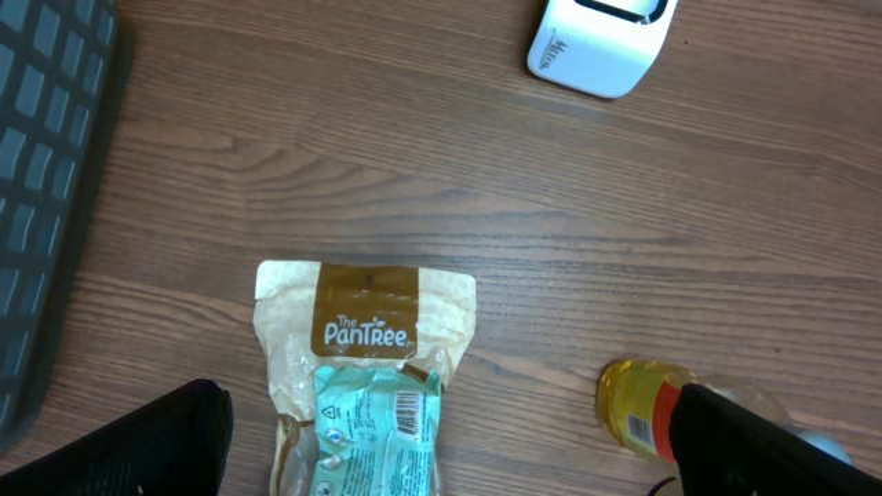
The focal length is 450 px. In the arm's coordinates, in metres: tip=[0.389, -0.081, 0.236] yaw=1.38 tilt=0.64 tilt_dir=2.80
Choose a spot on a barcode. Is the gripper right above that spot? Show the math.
Barcode: pixel (408, 398)
Spot straight below the gripper: (405, 353)
Gap right in the picture ≈ 0.002 m
Gap up in the picture ≈ -0.026 m
Picture right, in the arm's axes = (cos(yaw), sin(yaw)) = (cos(1.38), sin(1.38)) = (0.190, 0.982)
Picture up, in the arm's axes = (-sin(yaw), cos(yaw)) = (-0.982, 0.190)
Move = gap right × picture right + gap up × picture up = 0.002 × (0.190, 0.982) + (-0.026) × (-0.982, 0.190) = (0.026, -0.003) m
New position = tip + move = (0.389, -0.081) + (0.026, -0.003) = (0.415, -0.084) m
Length of the move = √(0.026² + (-0.003)²) = 0.026 m
Lined up (within 0.02 m)? 0.026 ≥ 0.02, so no
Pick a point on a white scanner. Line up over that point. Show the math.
White scanner: pixel (598, 40)
Spot straight below the gripper: (405, 353)
Gap right in the picture ≈ 0.133 m
Gap up in the picture ≈ 0.223 m
Picture right, in the arm's axes = (cos(yaw), sin(yaw)) = (cos(1.38), sin(1.38)) = (0.190, 0.982)
Picture up, in the arm's axes = (-sin(yaw), cos(yaw)) = (-0.982, 0.190)
Move = gap right × picture right + gap up × picture up = 0.133 × (0.190, 0.982) + 0.223 × (-0.982, 0.190) = (-0.194, 0.173) m
New position = tip + move = (0.389, -0.081) + (-0.194, 0.173) = (0.195, 0.092) m
Length of the move = √((-0.194)² + 0.173²) = 0.260 m
Lined up already (within 0.02 m)? 0.260 ≥ 0.02, so no
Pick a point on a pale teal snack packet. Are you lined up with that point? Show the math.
Pale teal snack packet: pixel (378, 407)
Spot straight below the gripper: (405, 353)
Gap right in the picture ≈ -0.016 m
Gap up in the picture ≈ -0.032 m
Picture right, in the arm's axes = (cos(yaw), sin(yaw)) = (cos(1.38), sin(1.38)) = (0.190, 0.982)
Picture up, in the arm's axes = (-sin(yaw), cos(yaw)) = (-0.982, 0.190)
Move = gap right × picture right + gap up × picture up = -0.016 × (0.190, 0.982) + (-0.032) × (-0.982, 0.190) = (0.028, -0.022) m
New position = tip + move = (0.389, -0.081) + (0.028, -0.022) = (0.417, -0.103) m
Length of the move = √(0.028² + (-0.022)²) = 0.036 m
Lined up (within 0.02 m)? 0.036 ≥ 0.02, so no
